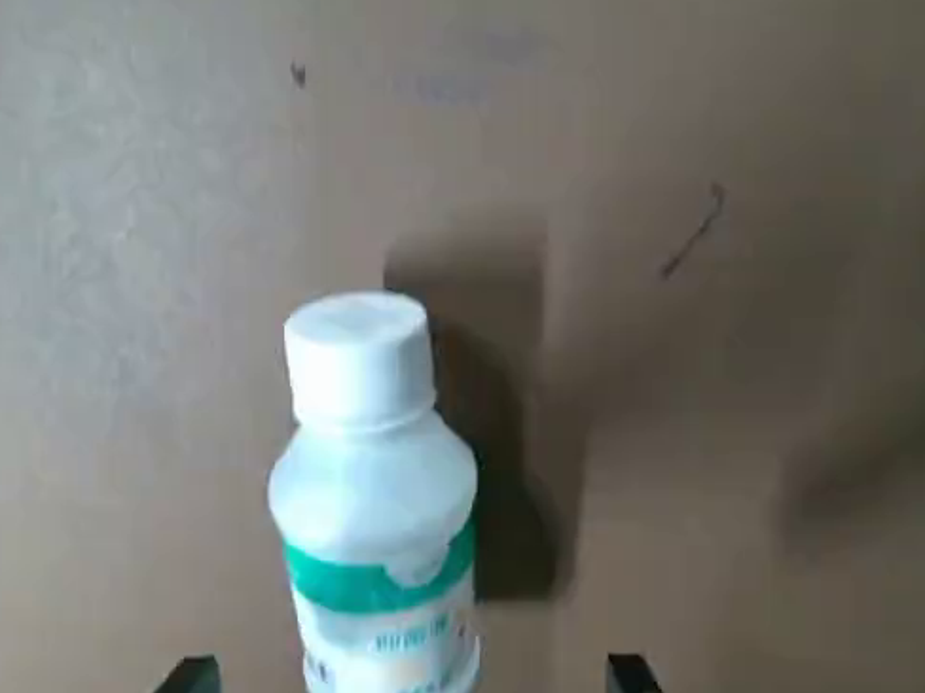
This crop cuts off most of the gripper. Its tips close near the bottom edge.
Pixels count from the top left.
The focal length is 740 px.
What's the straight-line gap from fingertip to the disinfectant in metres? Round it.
roughly 0.03 metres
